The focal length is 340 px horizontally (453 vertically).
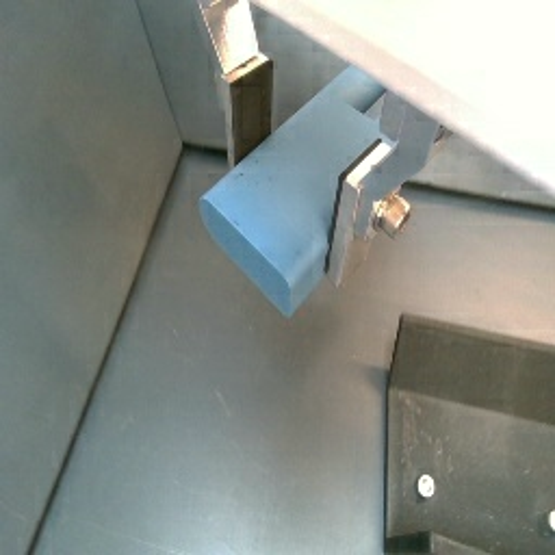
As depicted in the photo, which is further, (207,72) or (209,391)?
(207,72)

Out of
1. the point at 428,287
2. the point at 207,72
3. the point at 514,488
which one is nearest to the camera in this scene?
the point at 514,488

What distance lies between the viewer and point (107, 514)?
0.703 ft

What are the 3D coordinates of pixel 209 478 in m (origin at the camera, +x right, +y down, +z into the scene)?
(-0.041, 0.098, 0.222)

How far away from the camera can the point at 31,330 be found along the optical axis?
0.218 meters

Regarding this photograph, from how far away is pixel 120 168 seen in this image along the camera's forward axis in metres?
0.281

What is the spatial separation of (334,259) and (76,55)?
0.256 m

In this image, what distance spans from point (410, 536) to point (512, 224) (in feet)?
0.776

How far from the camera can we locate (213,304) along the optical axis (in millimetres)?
273

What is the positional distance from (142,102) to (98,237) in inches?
4.22

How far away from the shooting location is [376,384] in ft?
0.800

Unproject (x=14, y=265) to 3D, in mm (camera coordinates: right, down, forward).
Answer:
(-166, -7, 217)

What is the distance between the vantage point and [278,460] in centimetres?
22.5

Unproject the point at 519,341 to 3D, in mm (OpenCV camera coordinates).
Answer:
(159, 30, 216)

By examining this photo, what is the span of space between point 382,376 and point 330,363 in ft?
0.124

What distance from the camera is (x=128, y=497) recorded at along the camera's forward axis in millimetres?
218

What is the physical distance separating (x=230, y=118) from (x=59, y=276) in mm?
162

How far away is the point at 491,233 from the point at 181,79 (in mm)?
303

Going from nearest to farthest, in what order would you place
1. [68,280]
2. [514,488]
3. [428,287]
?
[514,488], [68,280], [428,287]

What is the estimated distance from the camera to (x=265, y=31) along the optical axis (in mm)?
305

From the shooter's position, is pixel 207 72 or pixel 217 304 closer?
pixel 217 304

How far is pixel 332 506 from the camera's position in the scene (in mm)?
214
